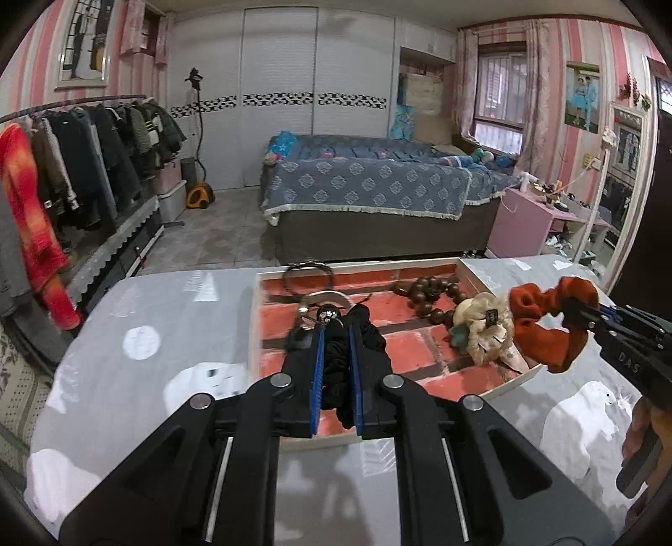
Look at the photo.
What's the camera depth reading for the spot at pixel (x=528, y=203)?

Approx. 1.4m.

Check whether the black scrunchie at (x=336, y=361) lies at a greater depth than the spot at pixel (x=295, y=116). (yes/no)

No.

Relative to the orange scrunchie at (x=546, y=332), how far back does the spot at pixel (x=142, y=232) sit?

Approx. 1.6m.

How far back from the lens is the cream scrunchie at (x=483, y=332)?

Approx. 0.3m.

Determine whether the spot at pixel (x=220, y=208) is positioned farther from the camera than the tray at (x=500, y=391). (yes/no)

Yes.

